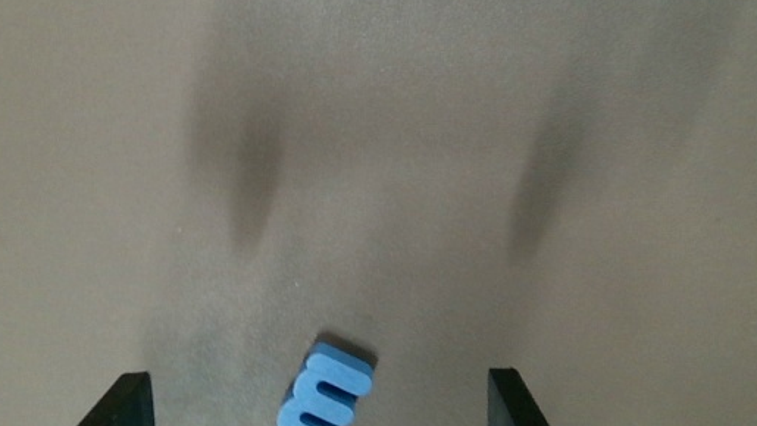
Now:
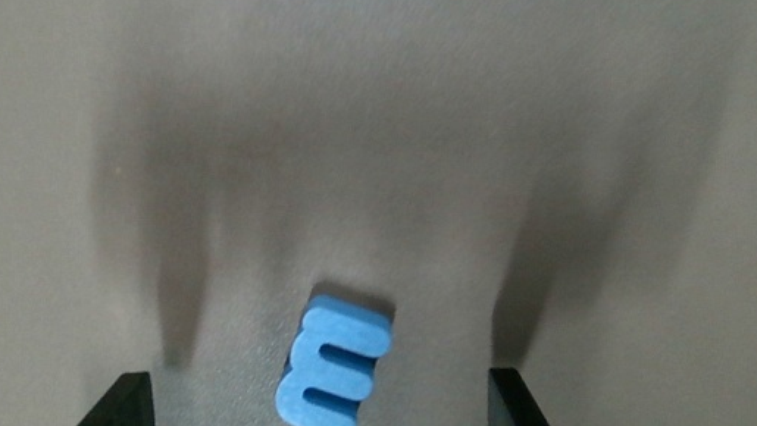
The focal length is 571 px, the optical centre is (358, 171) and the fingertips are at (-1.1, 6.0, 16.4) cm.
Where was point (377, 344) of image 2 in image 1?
[361, 386]
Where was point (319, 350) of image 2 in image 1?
[316, 385]
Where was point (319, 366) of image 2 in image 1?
[315, 397]
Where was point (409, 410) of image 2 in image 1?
out of view
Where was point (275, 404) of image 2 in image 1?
[276, 421]
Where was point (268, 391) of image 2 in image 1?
[270, 410]
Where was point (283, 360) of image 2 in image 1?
[286, 387]
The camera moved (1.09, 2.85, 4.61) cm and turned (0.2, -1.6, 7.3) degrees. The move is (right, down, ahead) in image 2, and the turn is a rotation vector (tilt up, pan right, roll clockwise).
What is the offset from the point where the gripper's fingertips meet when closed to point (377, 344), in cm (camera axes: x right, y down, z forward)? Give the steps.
Same point in image 1: (361, 386)
Lens distortion: small
Without the rotation = (361, 386) rotated by (-0.2, 1.6, -7.3) degrees = (404, 385)
Parallax in y = 385 − 344 = 41 px
Pixels from centre = 385 − 171 = 214 px
Depth = (focal length × move down − pixels from centre × move ahead) / parallax = (571 × 2.85 − 214 × 4.61) / 41 = (1627.35 − 986.54) / 41 = 640.81 / 41 = 15.6 cm
Right of the camera = (x − centre x) × depth / focal length = (377 − 358) × 15.6 / 571 = 0.5 cm
Down from the camera = (y − centre y) × depth / focal length = (344 − 171) × 15.6 / 571 = 4.7 cm
Offset = (right, down, depth) − fingertips = (0.5, 4.7, 15.6) − (-1.1, 6.0, 16.4) = (1.6, -1.3, -0.8) cm
Would the fingertips close on that exact spot? maybe
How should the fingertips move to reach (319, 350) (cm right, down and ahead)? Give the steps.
Same point in image 1: (316, 385)
Lens distortion: small
Without the rotation = (316, 385) rotated by (-0.2, 1.6, -7.3) degrees = (360, 390)
Parallax in x = 360 − 319 = 41 px
Pixels from centre = 360 − 358 = 2 px
Depth = (focal length × move right − pixels from centre × move ahead) / parallax = (571 × 1.09 − 2 × 4.61) / 41 = (622.39 − 9.22) / 41 = 613.17 / 41 = 15.0 cm
Right of the camera = (x − centre x) × depth / focal length = (319 − 358) × 15.0 / 571 = -1.0 cm
Down from the camera = (y − centre y) × depth / focal length = (350 − 171) × 15.0 / 571 = 4.7 cm
Offset = (right, down, depth) − fingertips = (-1.0, 4.7, 15.0) − (-1.1, 6.0, 16.4) = (0.1, -1.3, -1.4) cm
Would the fingertips close on that exact spot? maybe
